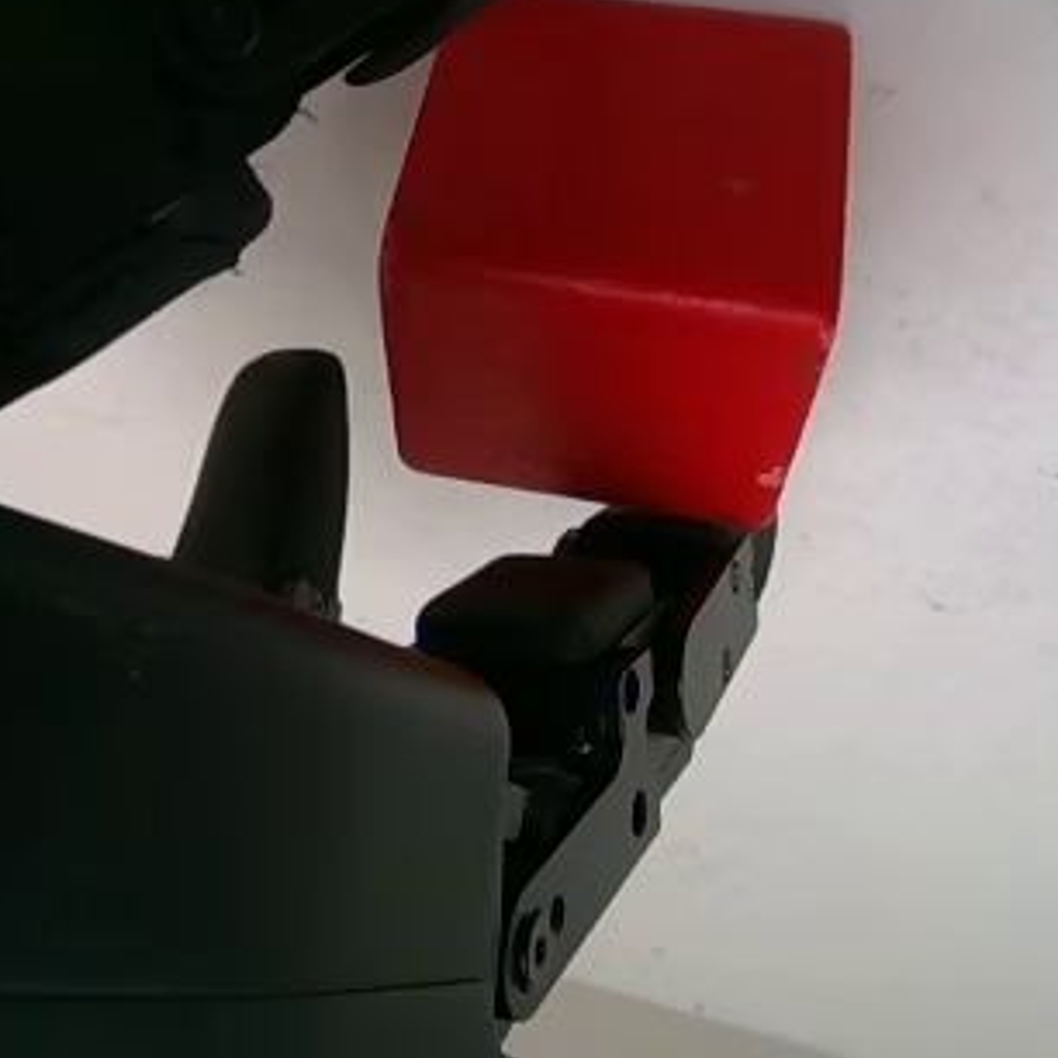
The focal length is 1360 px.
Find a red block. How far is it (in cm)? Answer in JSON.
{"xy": [617, 216], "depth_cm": 14.8}
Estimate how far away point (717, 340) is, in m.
0.144
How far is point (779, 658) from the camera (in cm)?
32.4
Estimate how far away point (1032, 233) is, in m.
0.191
